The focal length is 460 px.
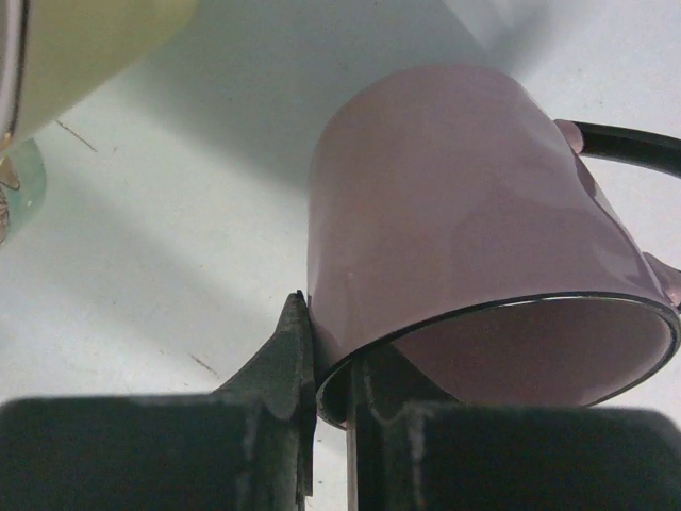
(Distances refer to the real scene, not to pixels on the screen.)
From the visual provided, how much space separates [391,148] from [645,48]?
10.7cm

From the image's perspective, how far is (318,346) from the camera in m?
0.106

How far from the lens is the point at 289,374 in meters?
0.086

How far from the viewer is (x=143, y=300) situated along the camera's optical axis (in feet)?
0.778

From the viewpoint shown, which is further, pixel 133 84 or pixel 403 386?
pixel 133 84

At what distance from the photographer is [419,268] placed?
9.5 cm

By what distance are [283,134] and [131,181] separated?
0.236ft

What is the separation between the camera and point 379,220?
10.6 cm

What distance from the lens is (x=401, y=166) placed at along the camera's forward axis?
111mm

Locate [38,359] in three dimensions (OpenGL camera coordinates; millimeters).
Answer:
(-180, -62, -270)

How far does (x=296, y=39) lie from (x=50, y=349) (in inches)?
8.92

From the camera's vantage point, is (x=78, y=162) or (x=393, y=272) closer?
(x=393, y=272)

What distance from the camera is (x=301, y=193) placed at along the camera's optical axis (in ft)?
0.641

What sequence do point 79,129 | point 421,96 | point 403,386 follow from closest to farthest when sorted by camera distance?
point 403,386
point 421,96
point 79,129

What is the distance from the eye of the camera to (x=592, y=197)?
0.105 metres

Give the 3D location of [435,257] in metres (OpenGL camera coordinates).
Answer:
(0.020, 0.000, -0.095)

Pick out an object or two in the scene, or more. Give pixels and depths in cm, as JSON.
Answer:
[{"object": "pink cup", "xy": [480, 202], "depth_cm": 9.9}]

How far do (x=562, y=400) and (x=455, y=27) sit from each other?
125 mm
